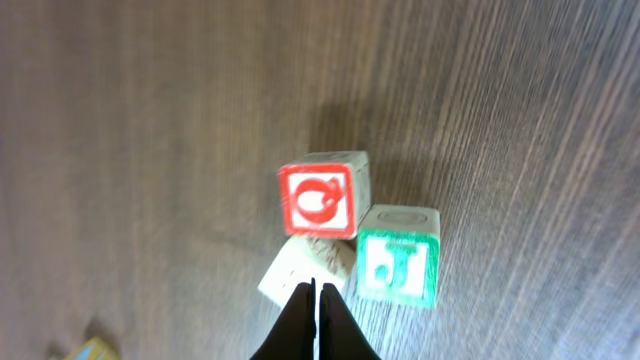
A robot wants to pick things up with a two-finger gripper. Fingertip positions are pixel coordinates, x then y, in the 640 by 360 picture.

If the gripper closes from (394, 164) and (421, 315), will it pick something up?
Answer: Yes

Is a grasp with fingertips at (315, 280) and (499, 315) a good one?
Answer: No

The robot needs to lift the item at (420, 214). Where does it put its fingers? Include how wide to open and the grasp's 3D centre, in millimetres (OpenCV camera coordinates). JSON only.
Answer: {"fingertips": [[294, 150], [454, 277]], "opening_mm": 90, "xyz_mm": [24, 14, 144]}

